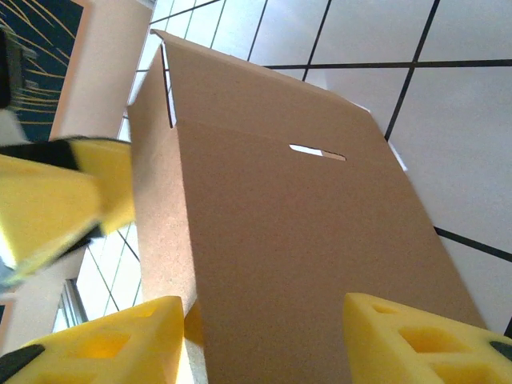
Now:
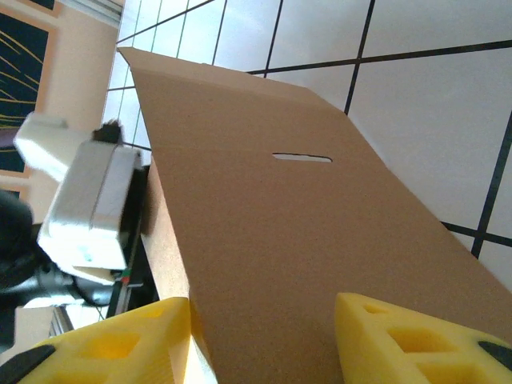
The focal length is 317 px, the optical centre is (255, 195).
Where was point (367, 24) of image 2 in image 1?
[427, 26]
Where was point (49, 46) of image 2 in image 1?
[82, 22]
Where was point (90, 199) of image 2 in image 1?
moved
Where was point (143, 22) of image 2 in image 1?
[179, 5]
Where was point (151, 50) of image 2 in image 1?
[185, 36]
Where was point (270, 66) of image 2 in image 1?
[312, 62]
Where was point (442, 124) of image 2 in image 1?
[503, 142]
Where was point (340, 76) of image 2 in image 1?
[390, 79]
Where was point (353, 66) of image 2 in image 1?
[407, 69]
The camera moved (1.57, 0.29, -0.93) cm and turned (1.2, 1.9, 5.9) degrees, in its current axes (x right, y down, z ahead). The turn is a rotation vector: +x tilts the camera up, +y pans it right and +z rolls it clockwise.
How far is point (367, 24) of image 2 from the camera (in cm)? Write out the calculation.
Same point in image 1: (427, 26)
Lens distortion: small
Corrected for the turn = (427, 26) rotated by (-1.2, -1.9, -5.9) degrees = (395, 21)
Parallax in x = 395 - 367 = 28 px
Pixels from centre = 395 - 255 = 140 px
Depth = (focal length × move right - pixels from centre × move ahead) / parallax = (317 × 1.57 - 140 × (-0.93)) / 28 = (497.69 - (-130.2)) / 28 = 627.89 / 28 = 22.4 cm
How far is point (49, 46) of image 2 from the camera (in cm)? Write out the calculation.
Same point in image 1: (82, 22)
Lens distortion: small
Corrected for the turn = (82, 22) rotated by (-1.2, -1.9, -5.9) degrees = (53, 47)
Parallax in x = 53 - 49 = 4 px, too small to triangulate
Depth by eye ≈ 66.8 cm
